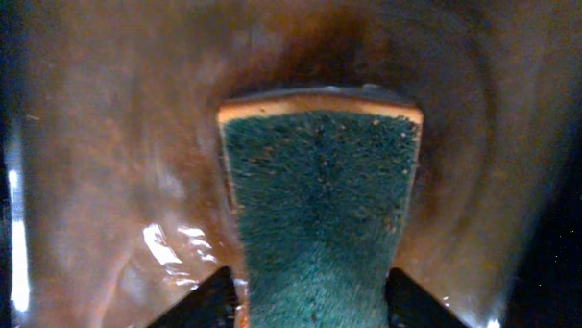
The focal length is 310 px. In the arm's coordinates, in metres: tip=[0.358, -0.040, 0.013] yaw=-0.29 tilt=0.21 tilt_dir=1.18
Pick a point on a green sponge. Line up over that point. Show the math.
Green sponge: pixel (321, 157)
Where the gripper would land: (306, 284)
Error right in the picture ≈ 0.002 m
Error up in the picture ≈ 0.041 m
Picture right, in the arm's axes = (cos(yaw), sin(yaw)) = (cos(-0.29), sin(-0.29)) = (0.958, -0.286)
Picture up, in the arm's axes = (-sin(yaw), cos(yaw)) = (0.286, 0.958)
Move = error right × picture right + error up × picture up = 0.002 × (0.958, -0.286) + 0.041 × (0.286, 0.958) = (0.014, 0.039) m
Goal = tip + move = (0.358, -0.040) + (0.014, 0.039) = (0.372, -0.001) m
Length of the move = √(0.014² + 0.039²) = 0.041 m
Already lined up (within 0.02 m)? 0.041 ≥ 0.02, so no
